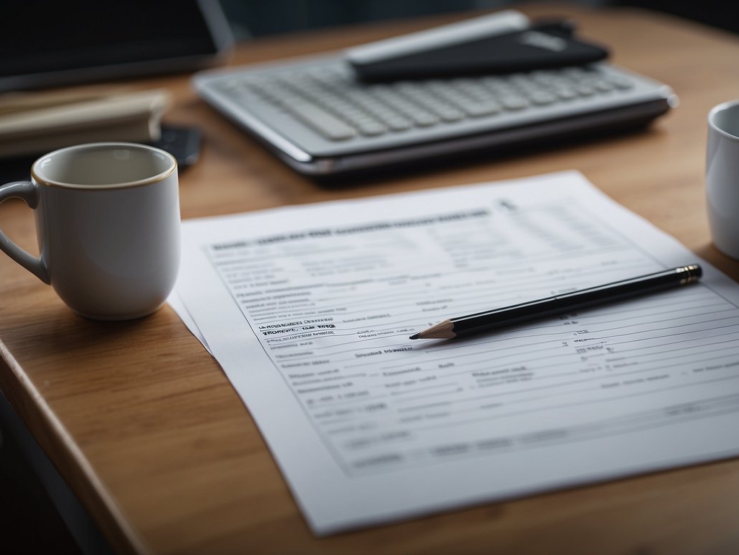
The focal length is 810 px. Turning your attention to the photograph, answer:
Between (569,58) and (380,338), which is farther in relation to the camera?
(569,58)

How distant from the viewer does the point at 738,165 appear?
1.69ft

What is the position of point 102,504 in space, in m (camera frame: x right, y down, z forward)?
(-0.11, 0.10, 0.35)

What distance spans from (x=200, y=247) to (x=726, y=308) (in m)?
0.35

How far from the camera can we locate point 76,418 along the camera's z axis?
1.30ft

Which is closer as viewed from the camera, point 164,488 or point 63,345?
point 164,488

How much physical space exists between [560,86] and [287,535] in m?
0.57

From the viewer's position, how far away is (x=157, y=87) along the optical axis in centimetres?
92

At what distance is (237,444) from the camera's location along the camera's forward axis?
38cm

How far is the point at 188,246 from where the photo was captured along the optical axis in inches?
22.4

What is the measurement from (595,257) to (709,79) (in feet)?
1.63

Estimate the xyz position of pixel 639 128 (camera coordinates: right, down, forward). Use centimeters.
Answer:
(26, -15, 79)

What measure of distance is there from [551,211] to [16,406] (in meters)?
0.40

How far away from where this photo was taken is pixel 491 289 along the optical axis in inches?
20.1

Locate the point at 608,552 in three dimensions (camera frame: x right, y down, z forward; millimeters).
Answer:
(94, 108, 316)

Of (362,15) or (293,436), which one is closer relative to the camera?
(293,436)

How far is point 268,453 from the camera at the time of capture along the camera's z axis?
0.37 metres

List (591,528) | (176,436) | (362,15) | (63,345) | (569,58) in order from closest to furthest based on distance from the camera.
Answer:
1. (591,528)
2. (176,436)
3. (63,345)
4. (569,58)
5. (362,15)

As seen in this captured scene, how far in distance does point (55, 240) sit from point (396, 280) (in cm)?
21

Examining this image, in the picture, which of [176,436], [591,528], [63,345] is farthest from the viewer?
[63,345]

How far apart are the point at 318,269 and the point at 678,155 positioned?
1.26 feet

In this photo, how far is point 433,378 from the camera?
42 cm

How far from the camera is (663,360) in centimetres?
43
